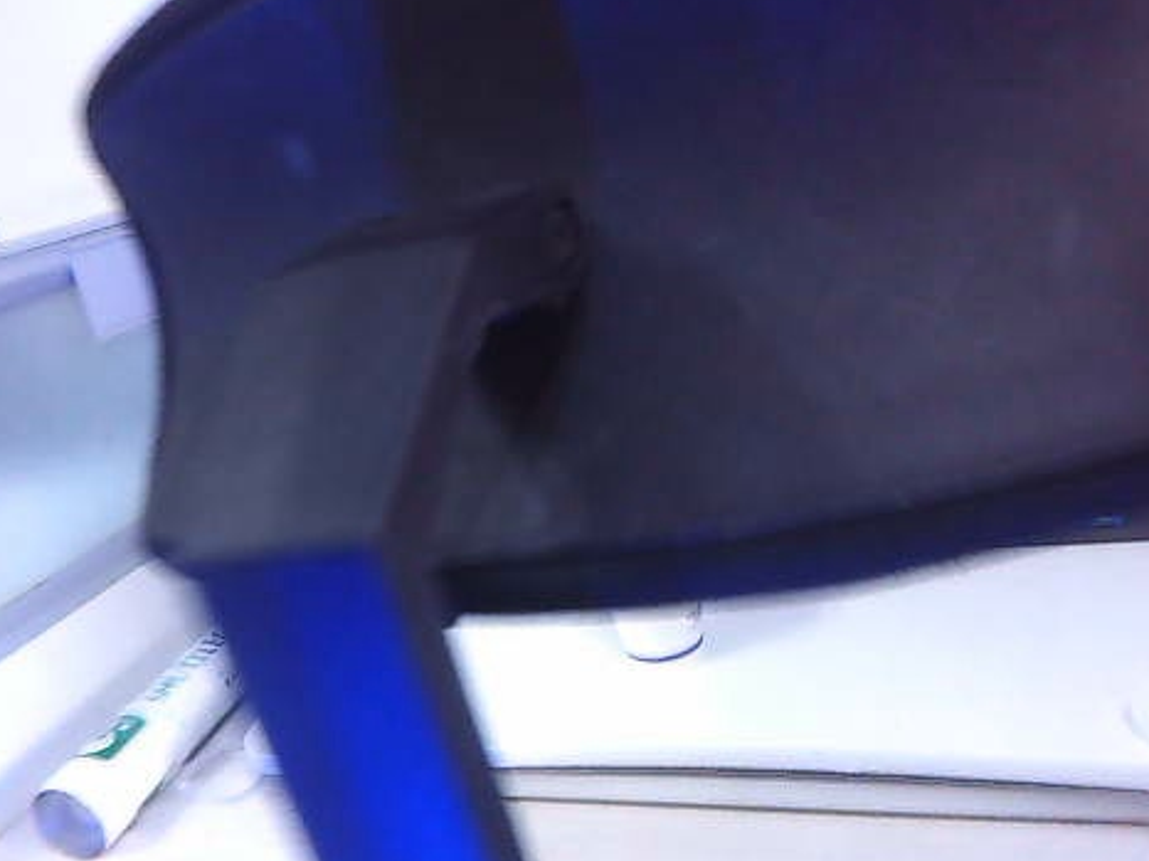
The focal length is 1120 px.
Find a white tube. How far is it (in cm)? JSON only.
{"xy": [89, 800], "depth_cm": 86.5}
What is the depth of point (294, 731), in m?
0.170
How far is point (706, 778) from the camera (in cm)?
74.9
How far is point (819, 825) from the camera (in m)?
0.705
